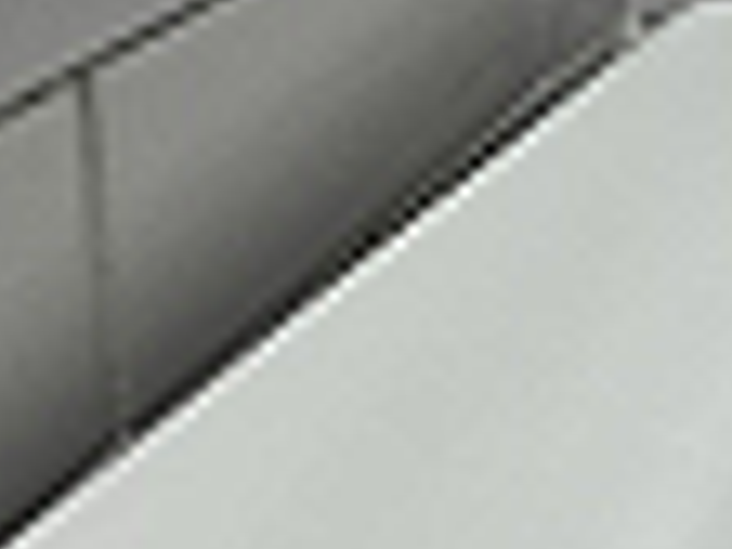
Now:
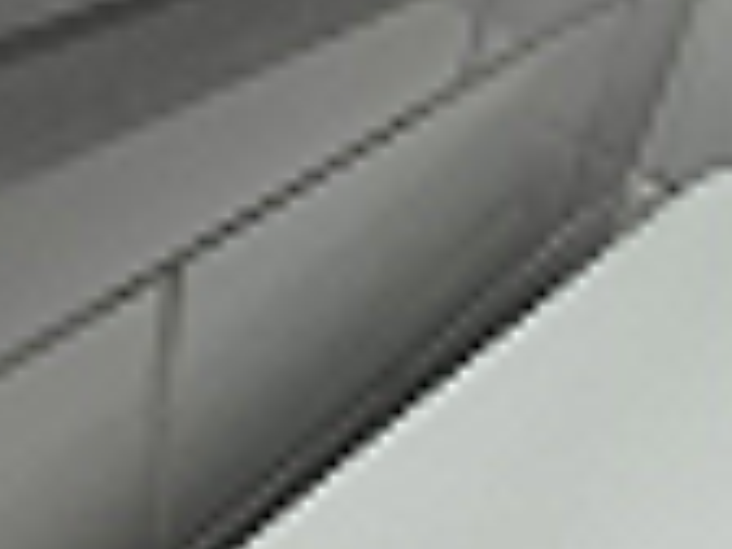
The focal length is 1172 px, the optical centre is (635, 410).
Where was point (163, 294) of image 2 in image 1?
[76, 102]
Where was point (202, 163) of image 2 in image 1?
out of view
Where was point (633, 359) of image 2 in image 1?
[621, 187]
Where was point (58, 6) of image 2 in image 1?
out of view
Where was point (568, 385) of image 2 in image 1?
[551, 216]
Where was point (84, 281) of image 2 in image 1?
out of view
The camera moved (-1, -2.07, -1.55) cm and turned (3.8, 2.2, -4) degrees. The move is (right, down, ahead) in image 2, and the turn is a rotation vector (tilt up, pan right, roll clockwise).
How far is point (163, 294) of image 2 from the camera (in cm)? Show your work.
Same point in image 1: (76, 102)
Lens distortion: small
With the camera's turn undone = (76, 102) rotated by (-3.8, -2.2, 4) degrees = (50, 139)
Shift in y = 139 - 294 = -155 px
Pixels from centre = 139 - 410 = -271 px
Depth = (focal length * move down - pixels from centre * move ahead) / shift = (1172 * (-2.07) - (-271) * (-1.55)) / (-155) = (-2426.04 - 420.05) / (-155) = -2846.09 / (-155) = 18.4 cm
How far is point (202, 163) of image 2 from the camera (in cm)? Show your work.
Same point in image 1: out of view, so can't triangulate
Depth ≈ 17.7 cm
